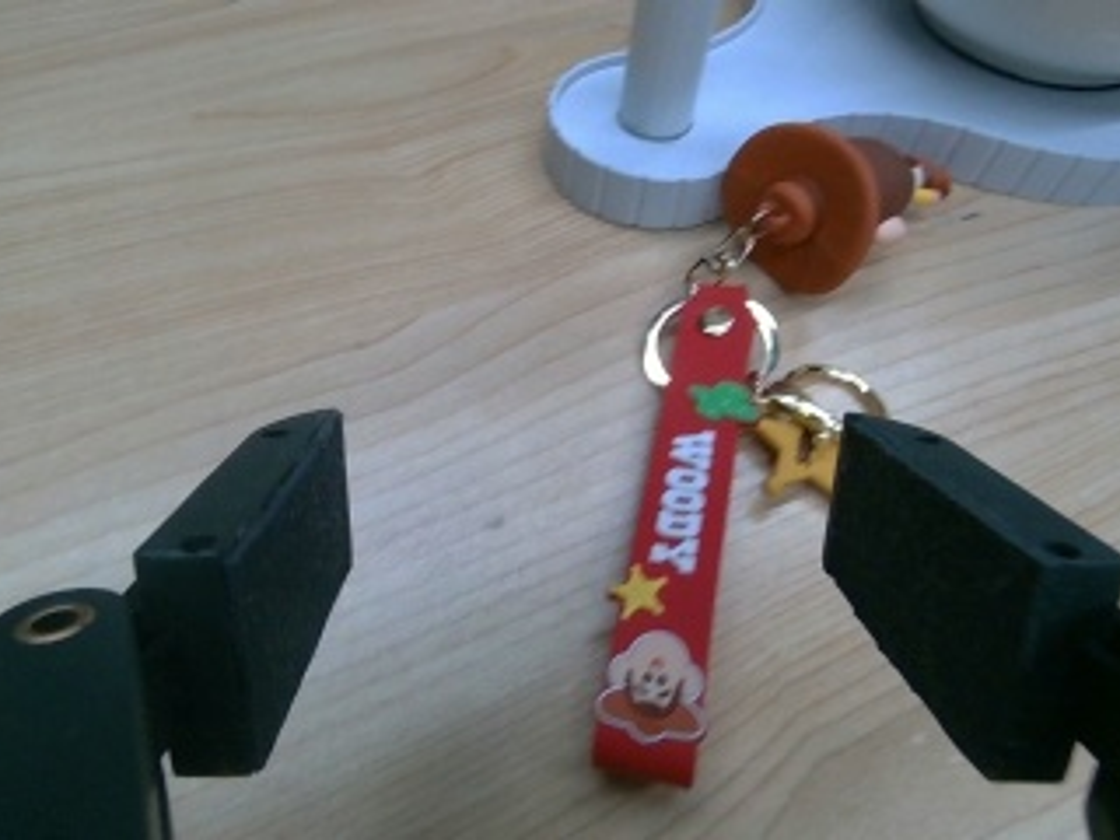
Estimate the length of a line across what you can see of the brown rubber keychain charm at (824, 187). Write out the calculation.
Actual size ≈ 3.5 cm
Opposite edges: (774, 127), (871, 242)
Size in the image = √((871 − 774)² + (242 − 127)²) = 150 px
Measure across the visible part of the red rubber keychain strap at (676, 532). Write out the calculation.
Actual size ≈ 1.6 cm
Opposite edges: (637, 527), (723, 538)
Size in the image = √((723 − 637)² + (538 − 527)²) = 87 px
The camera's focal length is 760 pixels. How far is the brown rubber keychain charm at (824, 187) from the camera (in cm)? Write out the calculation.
Depth = focal length × actual size ÷ size in the image = 760 × 3.5 ÷ 150 = 17.7 cm
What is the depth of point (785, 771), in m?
0.130
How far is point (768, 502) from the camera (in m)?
0.159
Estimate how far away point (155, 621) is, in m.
0.066
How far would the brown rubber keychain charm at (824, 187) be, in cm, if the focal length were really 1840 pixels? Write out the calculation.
Depth = focal length × actual size ÷ size in the image = 1840 × 3.5 ÷ 150 = 42.9 cm
